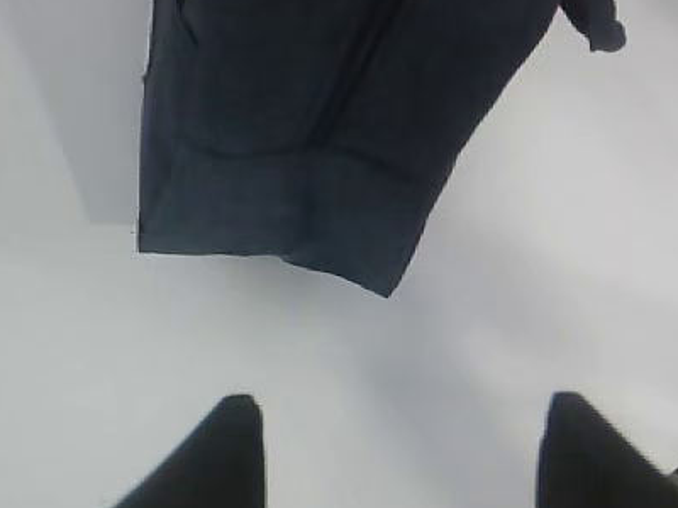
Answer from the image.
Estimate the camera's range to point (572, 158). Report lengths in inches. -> 19 inches.
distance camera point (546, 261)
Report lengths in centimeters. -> 44 centimeters.
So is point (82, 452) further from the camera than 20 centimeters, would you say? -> Yes.
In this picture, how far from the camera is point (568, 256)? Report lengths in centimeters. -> 45 centimeters.
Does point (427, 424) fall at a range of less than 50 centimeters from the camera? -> Yes.
